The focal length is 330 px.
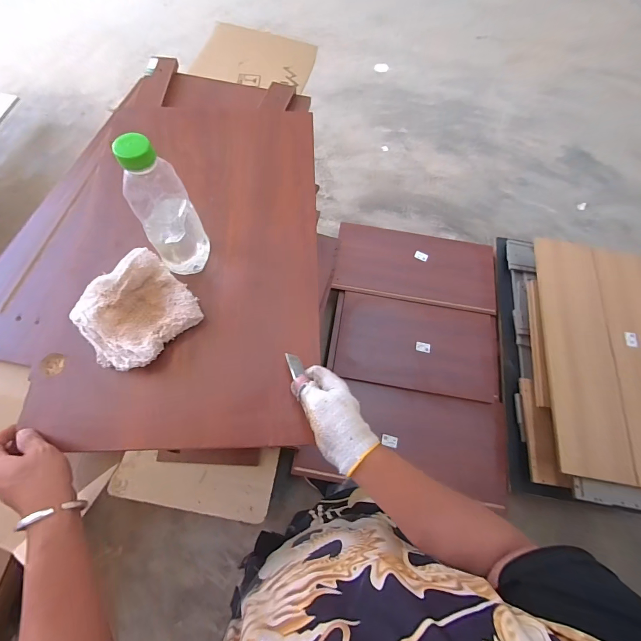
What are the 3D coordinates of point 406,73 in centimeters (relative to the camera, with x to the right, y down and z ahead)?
(54.9, -156.9, 212.4)

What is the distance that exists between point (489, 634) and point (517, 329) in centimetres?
147.5

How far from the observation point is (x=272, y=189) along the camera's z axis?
63.2cm

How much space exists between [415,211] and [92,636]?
76.92 inches

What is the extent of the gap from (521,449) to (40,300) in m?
1.525

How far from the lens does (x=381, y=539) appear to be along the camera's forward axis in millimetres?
413

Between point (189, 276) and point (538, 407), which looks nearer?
point (189, 276)

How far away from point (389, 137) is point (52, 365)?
2.083 metres

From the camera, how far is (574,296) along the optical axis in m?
1.384

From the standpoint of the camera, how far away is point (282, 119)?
0.717 m

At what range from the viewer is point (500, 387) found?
141.0 centimetres

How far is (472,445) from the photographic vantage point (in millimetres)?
1264

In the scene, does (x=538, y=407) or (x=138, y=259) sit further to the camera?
(x=538, y=407)

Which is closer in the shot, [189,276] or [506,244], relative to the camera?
[189,276]

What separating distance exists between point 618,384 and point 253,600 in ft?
4.850

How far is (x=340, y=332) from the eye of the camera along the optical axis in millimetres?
1459

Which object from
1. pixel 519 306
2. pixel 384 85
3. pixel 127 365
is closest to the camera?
pixel 127 365

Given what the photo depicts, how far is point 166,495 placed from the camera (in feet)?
3.934

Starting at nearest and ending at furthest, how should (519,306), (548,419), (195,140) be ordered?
(195,140), (548,419), (519,306)

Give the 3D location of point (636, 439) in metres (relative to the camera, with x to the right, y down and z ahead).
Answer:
(1.126, 0.424, 1.190)

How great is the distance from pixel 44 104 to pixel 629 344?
3.229 metres

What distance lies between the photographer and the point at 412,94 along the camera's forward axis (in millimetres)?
2145

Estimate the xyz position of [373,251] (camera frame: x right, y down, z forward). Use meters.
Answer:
(0.252, -0.327, 1.587)
